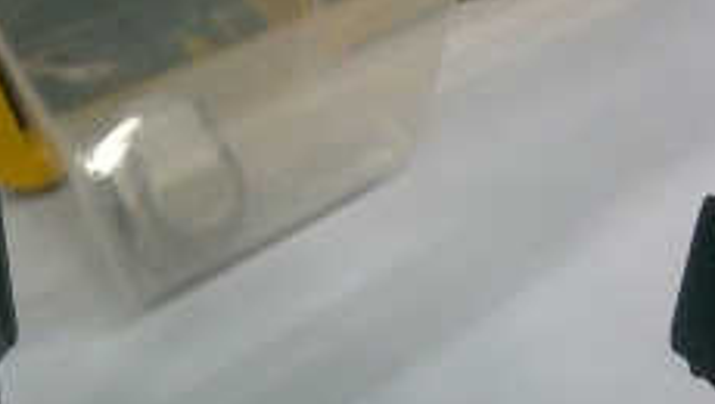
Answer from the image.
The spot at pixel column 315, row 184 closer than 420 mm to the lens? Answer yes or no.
Yes.
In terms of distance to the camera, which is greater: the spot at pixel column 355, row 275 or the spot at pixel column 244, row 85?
spot at pixel column 355, row 275
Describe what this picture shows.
A blurry close-up shows part of a clear plastic container on a pale surface, with a bit of something yellow at the left and dark gripper tips at both edges.
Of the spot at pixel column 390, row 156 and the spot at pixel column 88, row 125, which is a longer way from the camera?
spot at pixel column 390, row 156
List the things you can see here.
A clear plastic container, a yellow object at the left edge, a whitish surface, and two dark gripper tips.
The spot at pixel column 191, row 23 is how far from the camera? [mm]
224
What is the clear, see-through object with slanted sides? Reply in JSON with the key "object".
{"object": "plastic container"}
